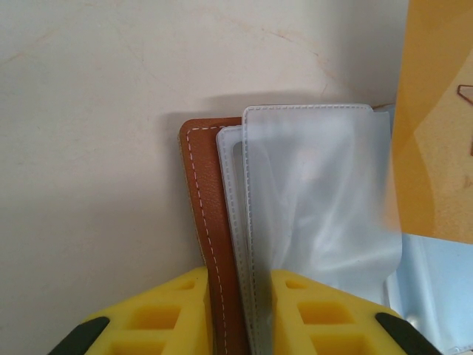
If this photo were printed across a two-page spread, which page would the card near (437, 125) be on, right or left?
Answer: right
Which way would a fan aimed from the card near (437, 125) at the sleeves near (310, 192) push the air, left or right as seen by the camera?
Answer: left
